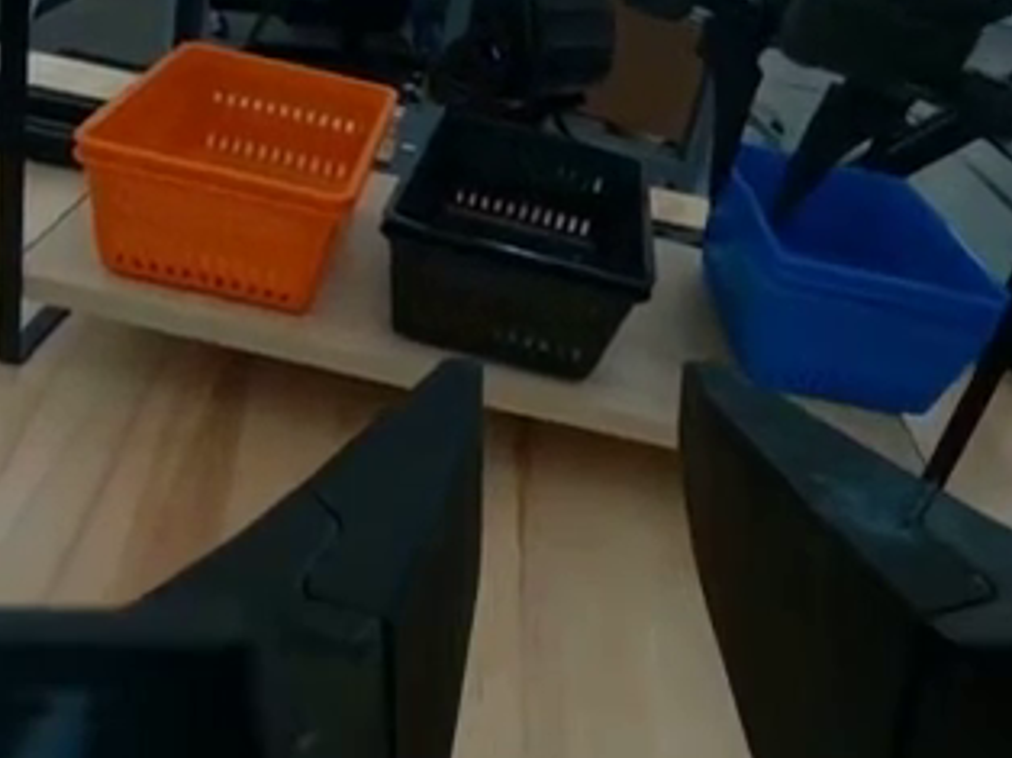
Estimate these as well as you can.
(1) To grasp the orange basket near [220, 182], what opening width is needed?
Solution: Around 10.9 cm across.
